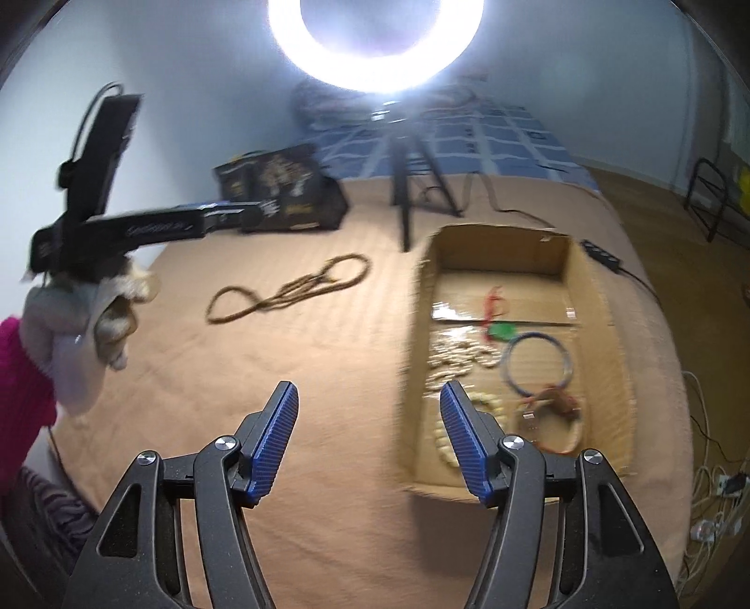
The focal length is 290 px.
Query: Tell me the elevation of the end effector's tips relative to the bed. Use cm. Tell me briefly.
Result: The tool tip's height over the bed is 12.4 centimeters.
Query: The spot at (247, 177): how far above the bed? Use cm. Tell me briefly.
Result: Measured up from the bed, the spot at (247, 177) is at 11.0 centimeters.
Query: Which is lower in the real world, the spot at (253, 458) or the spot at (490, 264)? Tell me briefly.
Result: The one that's lower is the spot at (490, 264).
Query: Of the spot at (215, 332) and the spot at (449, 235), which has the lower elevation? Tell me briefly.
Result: The one that's lower is the spot at (215, 332).
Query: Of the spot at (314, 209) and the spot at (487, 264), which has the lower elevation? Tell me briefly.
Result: Of the spot at (314, 209) and the spot at (487, 264), the spot at (487, 264) is lower.
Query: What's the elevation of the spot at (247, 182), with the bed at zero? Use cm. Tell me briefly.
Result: Relative to the bed, the height of the spot at (247, 182) is 9.9 centimeters.
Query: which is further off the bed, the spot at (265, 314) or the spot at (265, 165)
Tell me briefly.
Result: The one that's higher is the spot at (265, 165).
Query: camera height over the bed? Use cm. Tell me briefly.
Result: The lens's height over the bed is 24.4 centimeters.
